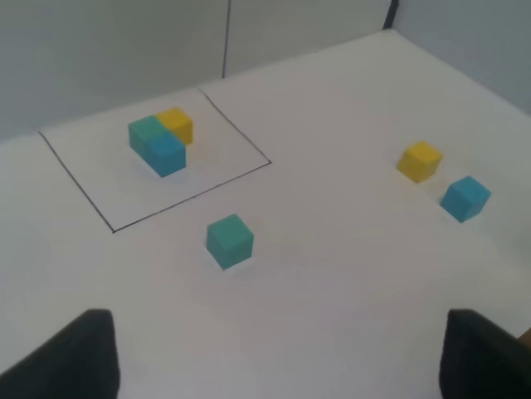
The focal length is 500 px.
The loose teal-green cube has a width of 52 mm.
